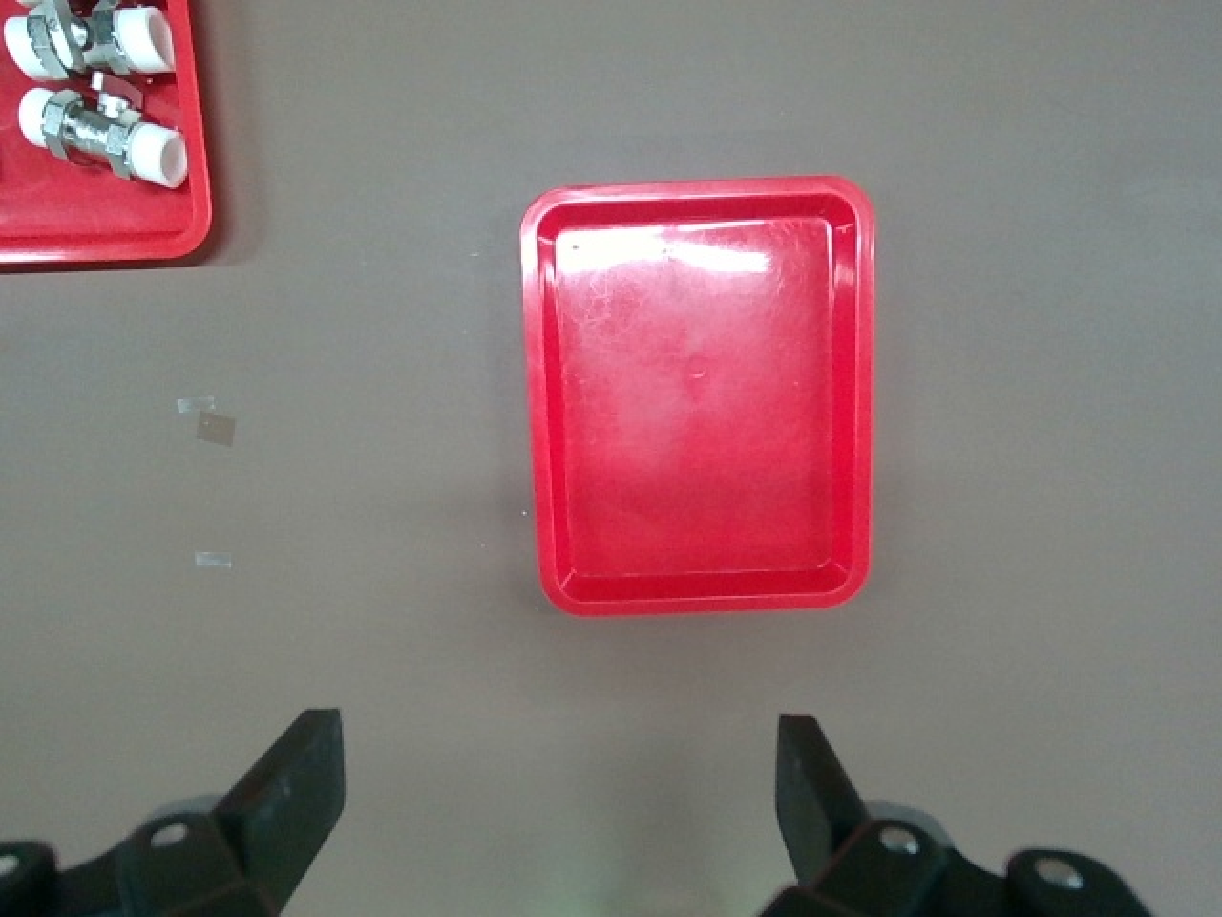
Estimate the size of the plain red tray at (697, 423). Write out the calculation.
Actual span: about 33.1 cm
Opposite edges: (694, 183), (712, 612)
Span in the image = sqrt((712 - 694)^2 + (612 - 183)^2) = 429 px
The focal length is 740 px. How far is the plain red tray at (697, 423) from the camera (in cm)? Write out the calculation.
Distance = focal length * actual span / span in the image = 740 * 33.1 / 429 = 57.1 cm
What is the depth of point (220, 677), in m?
0.64
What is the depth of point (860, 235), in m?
0.55
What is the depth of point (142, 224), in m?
0.58
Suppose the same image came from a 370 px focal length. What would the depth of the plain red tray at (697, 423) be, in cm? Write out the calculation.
Distance = focal length * actual span / span in the image = 370 * 33.1 / 429 = 28.5 cm
